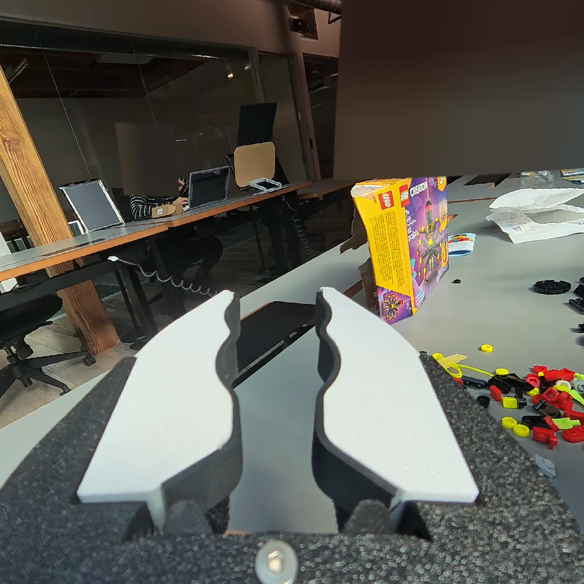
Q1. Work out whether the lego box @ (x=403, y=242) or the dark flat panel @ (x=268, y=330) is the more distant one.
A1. dark flat panel

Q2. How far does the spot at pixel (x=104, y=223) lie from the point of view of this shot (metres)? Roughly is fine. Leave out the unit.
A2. 2.23

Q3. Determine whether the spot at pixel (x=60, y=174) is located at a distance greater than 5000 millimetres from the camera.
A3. No

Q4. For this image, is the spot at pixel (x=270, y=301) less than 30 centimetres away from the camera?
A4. No

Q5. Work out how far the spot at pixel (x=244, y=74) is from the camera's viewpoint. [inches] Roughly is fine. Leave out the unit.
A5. 202

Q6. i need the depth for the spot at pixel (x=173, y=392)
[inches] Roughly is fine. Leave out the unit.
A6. 3

